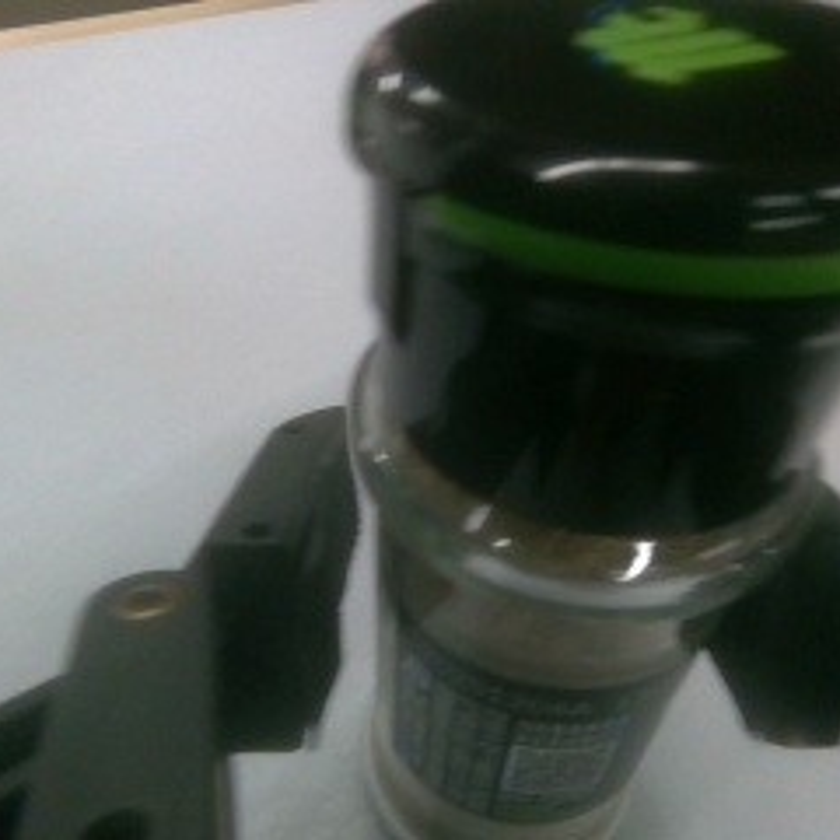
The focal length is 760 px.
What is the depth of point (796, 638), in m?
0.069
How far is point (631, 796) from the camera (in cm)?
12.3
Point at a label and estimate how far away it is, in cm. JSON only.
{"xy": [523, 750], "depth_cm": 7.7}
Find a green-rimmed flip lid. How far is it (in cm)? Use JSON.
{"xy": [729, 148], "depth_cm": 4.5}
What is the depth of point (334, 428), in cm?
8.8
